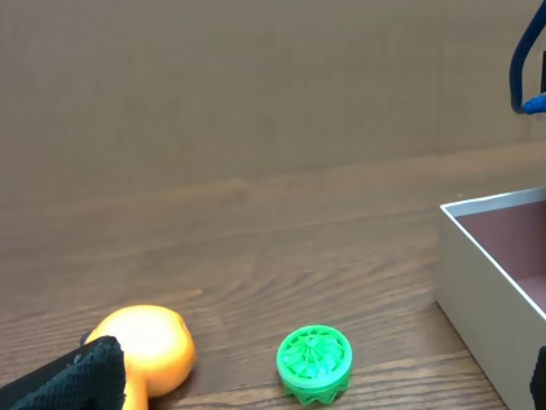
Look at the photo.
Quick one: in the image, is the green round cap at pixel column 313, row 351 right of the orange toy or left of it?
Answer:
right
Toward the box at pixel column 515, row 305: must the green round cap at pixel column 313, row 351 shift left or right in the frame?
Answer:
right
Is the green round cap at pixel column 313, row 351 too wide for fingers limited to a 110 millimetres opening? True or false?
Answer:
false
